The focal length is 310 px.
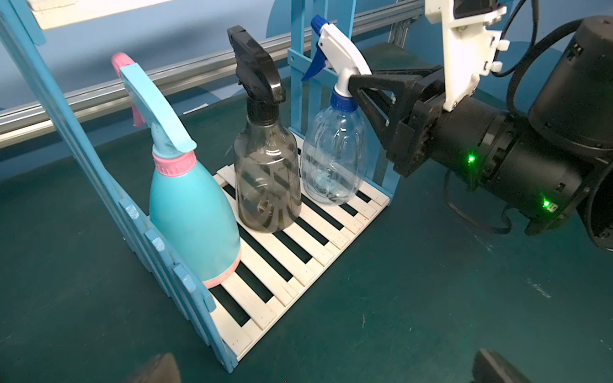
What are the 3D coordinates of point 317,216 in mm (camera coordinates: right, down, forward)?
(16, 31, 397)

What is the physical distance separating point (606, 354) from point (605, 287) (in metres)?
0.088

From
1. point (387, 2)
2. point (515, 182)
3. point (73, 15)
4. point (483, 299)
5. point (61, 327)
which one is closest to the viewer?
point (73, 15)

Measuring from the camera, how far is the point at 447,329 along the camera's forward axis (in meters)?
0.330

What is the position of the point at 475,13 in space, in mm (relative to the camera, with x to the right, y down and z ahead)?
(112, -110, 192)

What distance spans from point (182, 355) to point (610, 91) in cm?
38.2

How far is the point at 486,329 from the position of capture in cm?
33.1

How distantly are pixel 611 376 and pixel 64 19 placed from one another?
1.764ft

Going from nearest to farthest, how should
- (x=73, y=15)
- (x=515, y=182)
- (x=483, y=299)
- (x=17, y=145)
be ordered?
(x=73, y=15)
(x=515, y=182)
(x=483, y=299)
(x=17, y=145)

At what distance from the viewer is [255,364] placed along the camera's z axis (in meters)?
0.306

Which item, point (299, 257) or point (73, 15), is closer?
point (73, 15)

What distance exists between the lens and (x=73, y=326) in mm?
326

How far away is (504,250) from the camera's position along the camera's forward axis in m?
0.393

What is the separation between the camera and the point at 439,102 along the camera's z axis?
226 mm

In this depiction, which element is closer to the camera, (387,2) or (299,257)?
(299,257)

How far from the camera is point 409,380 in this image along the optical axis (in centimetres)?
30.0

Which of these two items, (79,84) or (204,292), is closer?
(204,292)

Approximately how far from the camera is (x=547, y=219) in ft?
0.685

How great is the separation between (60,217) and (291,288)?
30.5 cm

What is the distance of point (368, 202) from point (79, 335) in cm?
34.3

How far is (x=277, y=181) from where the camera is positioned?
1.057 feet

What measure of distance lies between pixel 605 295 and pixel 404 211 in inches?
10.13

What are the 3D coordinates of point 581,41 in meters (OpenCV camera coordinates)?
(0.158, -0.081, 0.164)
